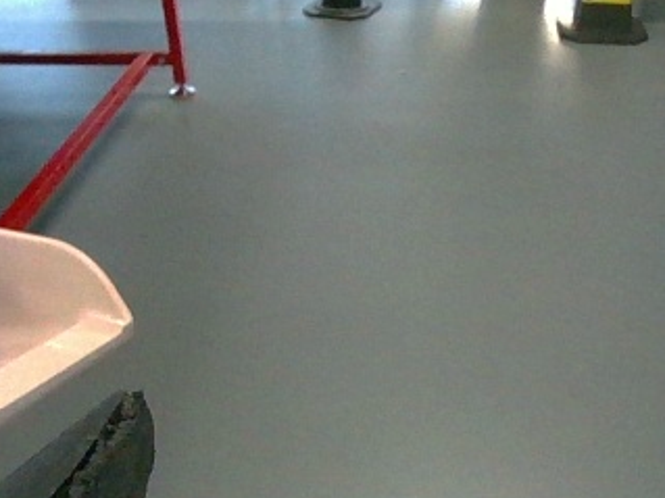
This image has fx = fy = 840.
Operator: Does the spot at pixel [65, 442] or the spot at pixel [48, 282] sit farther from the camera?
Robot: the spot at pixel [48, 282]
Operator: In this picture, how far from the camera is the spot at pixel [7, 305], in centimeters?
Robot: 30.4 cm
Operator: Please report the distance between the lens and the spot at pixel [109, 446]. Report lengths in centimeters.
Robot: 8.8 cm
Operator: Could you work out the distance between the spot at pixel [48, 282] and the spot at pixel [109, 446], in centimeters?
Robot: 22.8 cm
Operator: Tell me the distance from the camera to the spot at pixel [26, 486]. Report lengths in centimeters.
Robot: 8.2 cm
Operator: What's the camera depth reading for the spot at pixel [11, 263], in centimeters?
Robot: 30.4 cm
